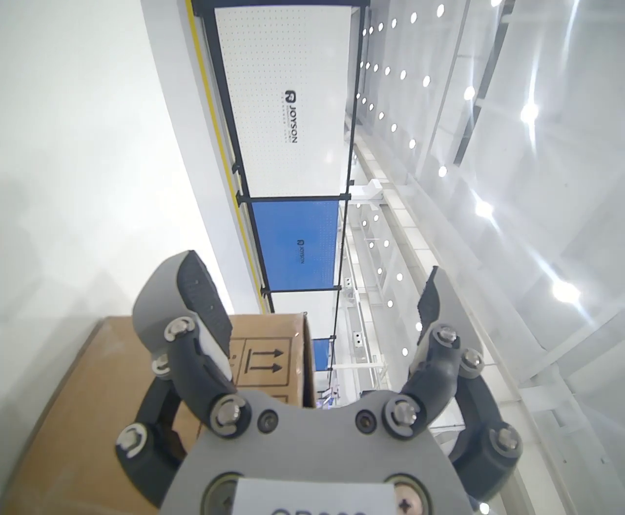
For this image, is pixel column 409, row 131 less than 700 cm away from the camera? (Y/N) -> N
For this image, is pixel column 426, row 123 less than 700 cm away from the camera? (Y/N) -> N
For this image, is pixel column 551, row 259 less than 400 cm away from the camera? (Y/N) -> N
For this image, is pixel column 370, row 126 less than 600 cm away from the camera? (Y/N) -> N
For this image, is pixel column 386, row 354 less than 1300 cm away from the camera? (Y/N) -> Y
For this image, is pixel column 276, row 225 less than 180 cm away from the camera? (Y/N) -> N
